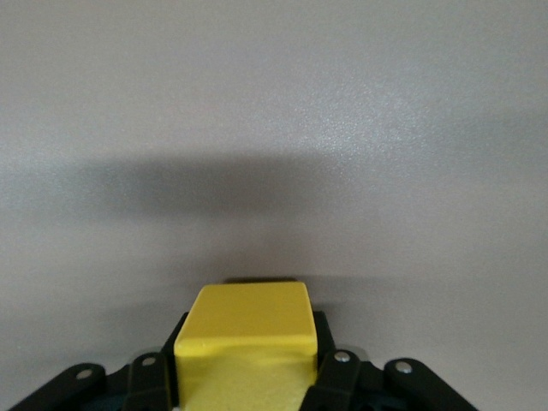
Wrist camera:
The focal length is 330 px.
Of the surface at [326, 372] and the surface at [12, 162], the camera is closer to the surface at [326, 372].
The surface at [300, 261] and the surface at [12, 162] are 0.145 metres apart.
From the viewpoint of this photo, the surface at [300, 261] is 0.159 metres away.
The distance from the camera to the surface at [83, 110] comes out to 0.151 metres.
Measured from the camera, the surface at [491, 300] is 0.160 metres away.
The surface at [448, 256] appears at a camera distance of 0.157 metres.
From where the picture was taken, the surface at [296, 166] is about 0.153 metres away.
